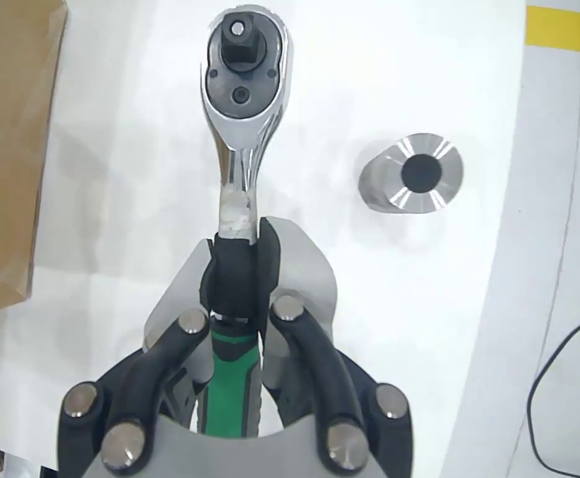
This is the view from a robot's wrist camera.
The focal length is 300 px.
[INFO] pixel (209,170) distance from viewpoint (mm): 204
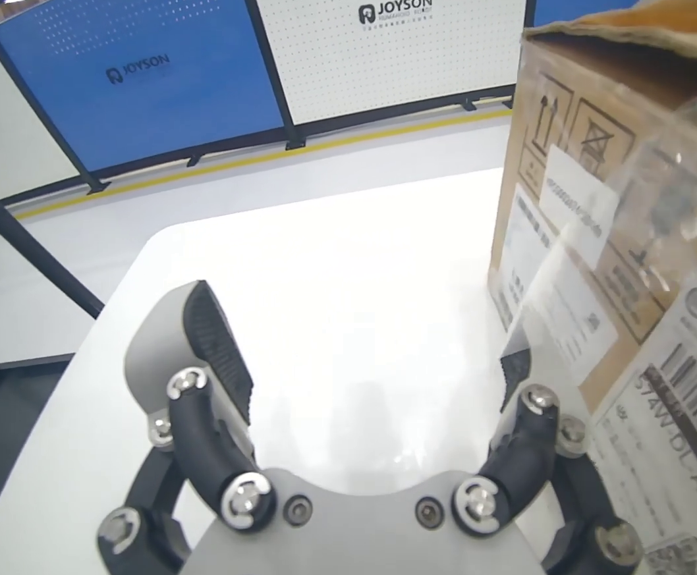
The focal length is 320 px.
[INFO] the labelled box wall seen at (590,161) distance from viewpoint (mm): 103
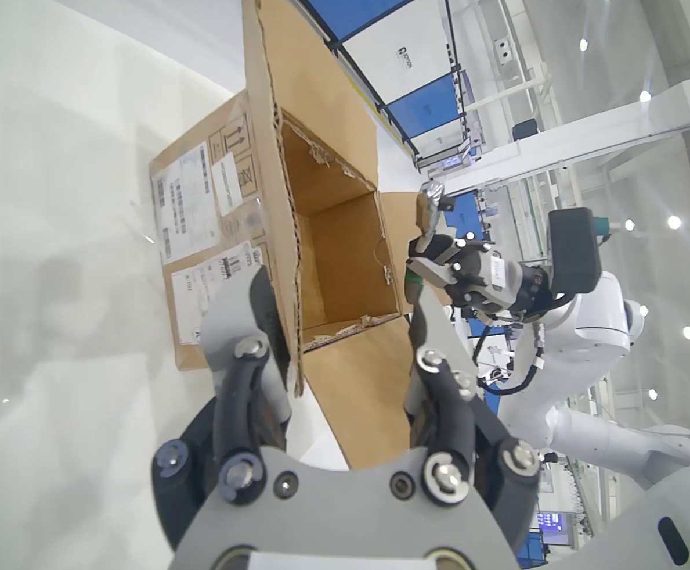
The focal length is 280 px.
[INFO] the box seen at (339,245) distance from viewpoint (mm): 538
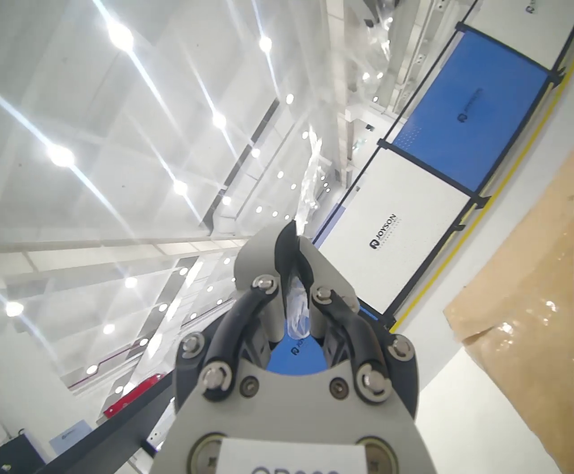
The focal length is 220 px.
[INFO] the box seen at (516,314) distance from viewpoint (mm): 169
